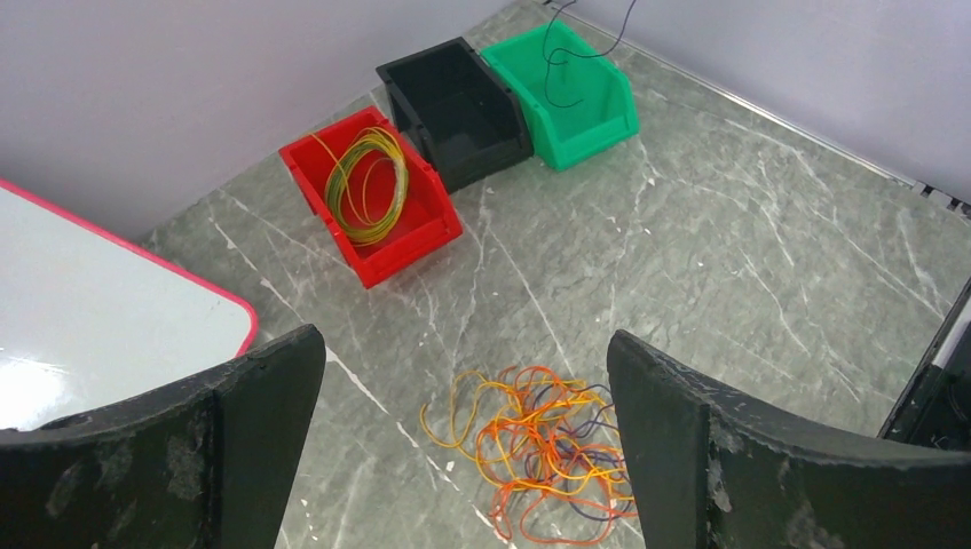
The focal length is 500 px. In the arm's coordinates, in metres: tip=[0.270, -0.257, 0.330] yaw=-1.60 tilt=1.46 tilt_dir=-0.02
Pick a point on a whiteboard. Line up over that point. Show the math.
Whiteboard: at (116, 325)
Going straight down, the gripper lands at: (490, 502)
Error right in the picture ≈ -0.309 m
Error up in the picture ≈ 0.117 m
Picture right, in the arm's axes = (cos(yaw), sin(yaw)) = (cos(-1.60), sin(-1.60)) = (-0.029, -1.000)
Picture up, in the arm's axes = (-sin(yaw), cos(yaw)) = (1.000, -0.029)
Move = error right · picture right + error up · picture up = -0.309 · (-0.029, -1.000) + 0.117 · (1.000, -0.029) = (0.126, 0.306) m
Target = tip + move = (0.270, -0.257) + (0.126, 0.306) = (0.396, 0.049) m
Length of the move = √(0.126² + 0.306²) = 0.331 m
Lined up before the move (within 0.02 m)? 0.331 ≥ 0.02, so no
